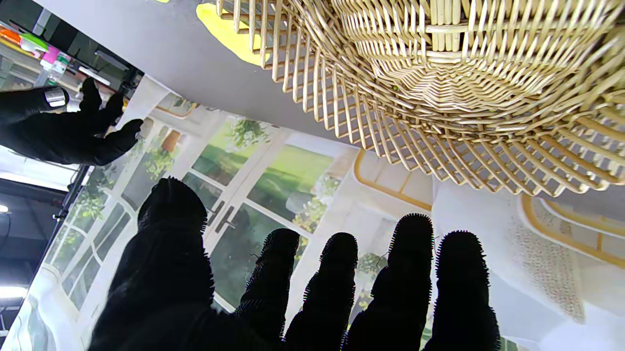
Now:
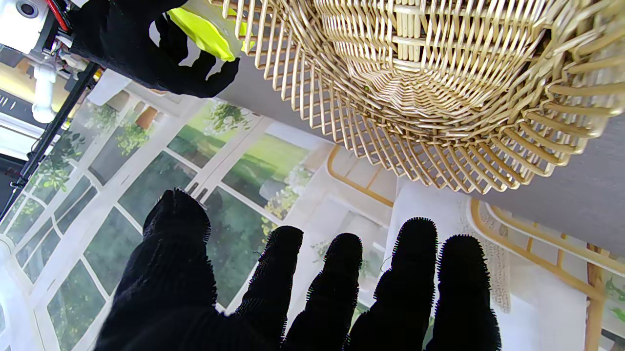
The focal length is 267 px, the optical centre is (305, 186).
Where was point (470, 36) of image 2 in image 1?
[526, 12]
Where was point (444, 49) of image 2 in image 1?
[491, 33]
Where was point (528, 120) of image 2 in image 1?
[613, 104]
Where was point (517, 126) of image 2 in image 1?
[595, 113]
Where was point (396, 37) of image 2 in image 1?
[430, 26]
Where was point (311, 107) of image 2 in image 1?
[336, 115]
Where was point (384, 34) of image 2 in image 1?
[415, 25]
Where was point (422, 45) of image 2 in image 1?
[462, 31]
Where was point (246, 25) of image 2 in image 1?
[260, 37]
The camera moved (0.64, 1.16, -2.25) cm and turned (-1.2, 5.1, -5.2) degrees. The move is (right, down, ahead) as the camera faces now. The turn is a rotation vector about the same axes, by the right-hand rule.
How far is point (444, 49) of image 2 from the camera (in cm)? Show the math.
Match in image 1: (491, 33)
Lens distortion: small
Corrected for the turn = (491, 33) rotated by (1.2, -5.1, 5.2) degrees = (472, 50)
Disparity in x = 472 - 444 = 28 px
Pixels from centre = 472 - 305 = 167 px
Depth = (focal length * move right - pixels from centre * move ahead) / disparity = (267 * 0.64 - 167 * (-2.25)) / 28 = (170.88 - (-375.75)) / 28 = 546.63 / 28 = 19.5 cm
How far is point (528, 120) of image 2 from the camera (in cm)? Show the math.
Match in image 1: (613, 104)
Lens distortion: too large to triangulate
Depth ~ 16.9 cm
